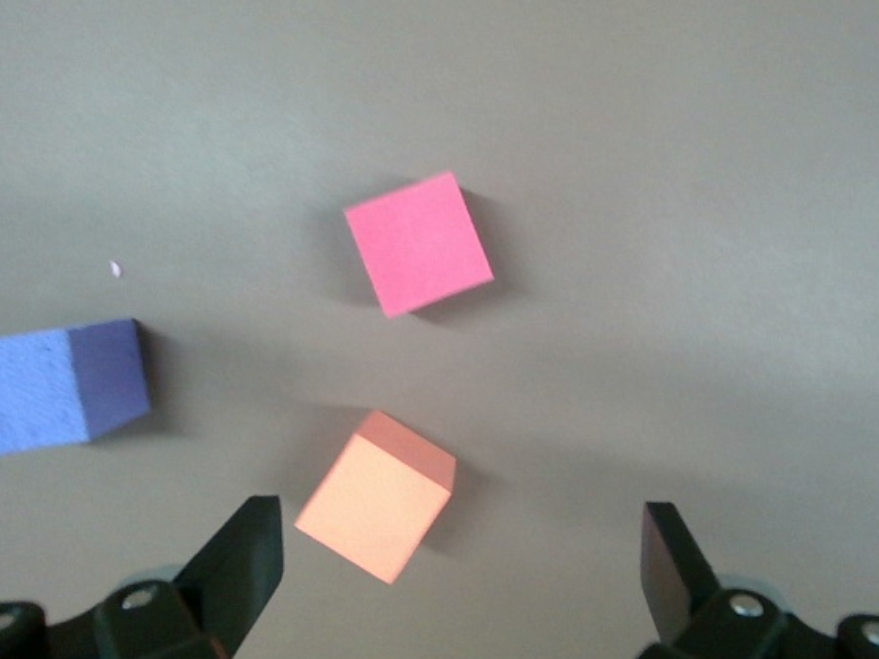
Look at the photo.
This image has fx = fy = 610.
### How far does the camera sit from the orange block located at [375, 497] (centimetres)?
31.9 centimetres.

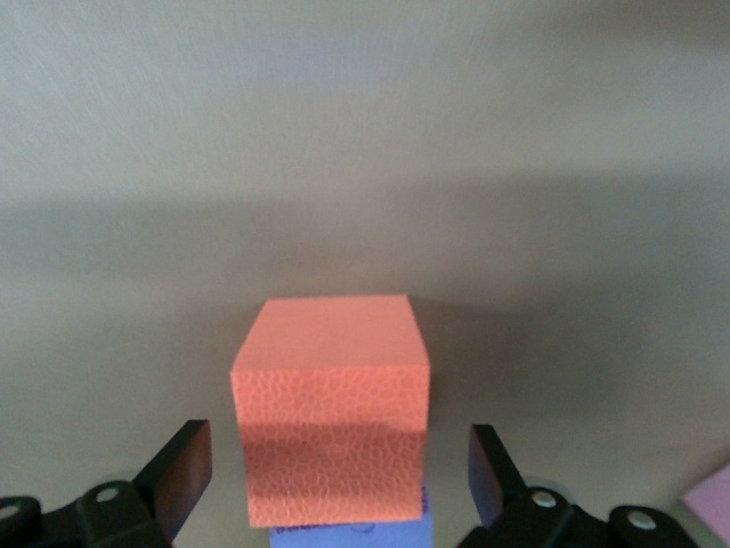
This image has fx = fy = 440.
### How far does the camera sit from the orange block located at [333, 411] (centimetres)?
12.7 centimetres.

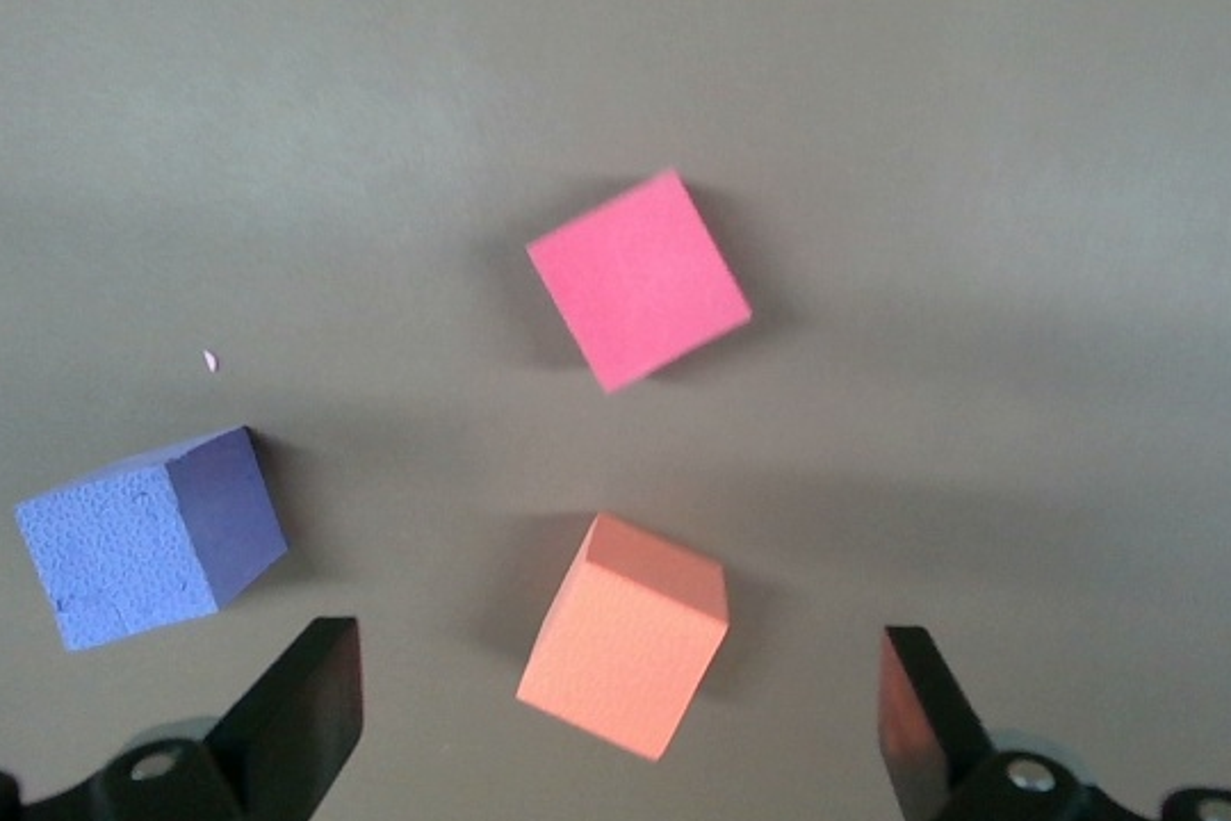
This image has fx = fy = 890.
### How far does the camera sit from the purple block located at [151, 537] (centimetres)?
32.1 centimetres.

